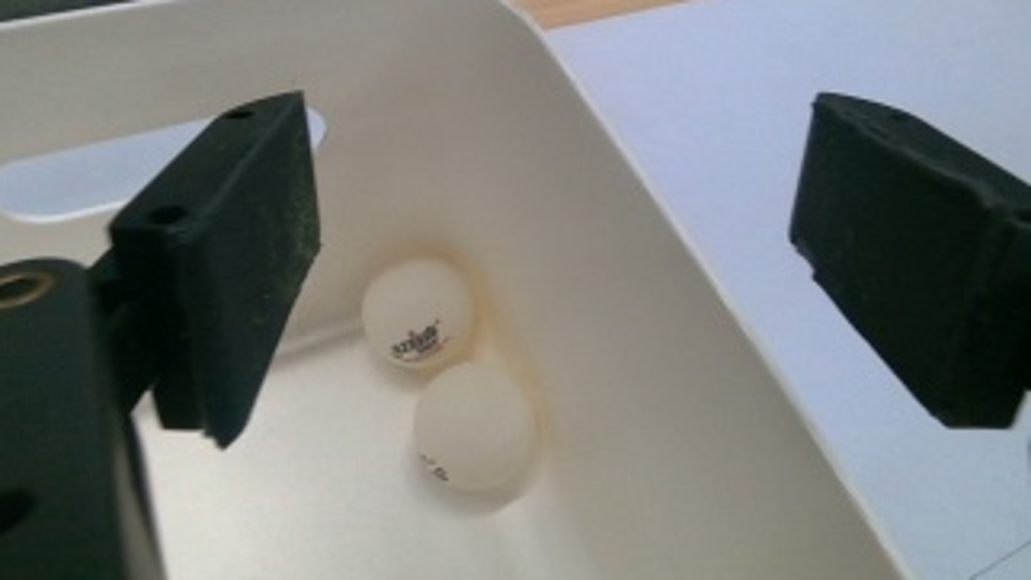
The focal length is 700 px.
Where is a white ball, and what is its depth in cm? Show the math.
Location: (472, 418)
Edge pixels: (473, 363), (473, 488)
Size in the image = 488 - 363 = 125 px
True size ≈ 4.1 cm
Depth = focal length * true size / size in the image = 700 * 4.1 / 125 = 23.0 cm
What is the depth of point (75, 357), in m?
0.061
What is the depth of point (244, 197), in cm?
8.4
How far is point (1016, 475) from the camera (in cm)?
26.3
